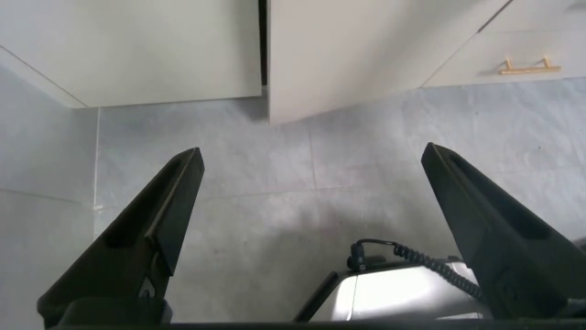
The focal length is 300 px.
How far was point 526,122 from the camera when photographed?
88.1 centimetres

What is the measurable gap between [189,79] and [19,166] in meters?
0.33

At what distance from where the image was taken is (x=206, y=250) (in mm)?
716

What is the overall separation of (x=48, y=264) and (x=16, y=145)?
232mm

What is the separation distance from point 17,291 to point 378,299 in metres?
0.61

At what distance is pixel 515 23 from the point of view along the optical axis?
51.2 cm

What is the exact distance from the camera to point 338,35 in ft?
1.62

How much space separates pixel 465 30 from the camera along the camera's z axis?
1.680ft

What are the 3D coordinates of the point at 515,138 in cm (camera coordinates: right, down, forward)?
(68.1, -10.6, 86.9)

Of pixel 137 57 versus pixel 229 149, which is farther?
pixel 229 149

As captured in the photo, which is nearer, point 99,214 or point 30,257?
point 30,257

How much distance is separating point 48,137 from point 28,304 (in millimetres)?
311

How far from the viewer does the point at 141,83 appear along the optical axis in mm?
576

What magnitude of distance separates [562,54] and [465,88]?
9.46 inches

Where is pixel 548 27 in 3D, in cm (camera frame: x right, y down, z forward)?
(48.9, -27.9, 53.7)

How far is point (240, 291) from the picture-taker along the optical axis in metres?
0.70

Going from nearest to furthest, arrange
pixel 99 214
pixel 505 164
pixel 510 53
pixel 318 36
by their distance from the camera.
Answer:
pixel 318 36 → pixel 510 53 → pixel 99 214 → pixel 505 164

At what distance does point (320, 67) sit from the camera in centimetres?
58.9

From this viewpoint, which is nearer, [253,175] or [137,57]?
[137,57]

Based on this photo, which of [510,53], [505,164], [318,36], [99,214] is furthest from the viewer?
[505,164]

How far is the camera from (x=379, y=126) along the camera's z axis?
2.656 ft

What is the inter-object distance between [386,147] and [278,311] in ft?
1.66

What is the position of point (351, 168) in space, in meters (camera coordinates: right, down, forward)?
(0.161, -0.013, 0.780)
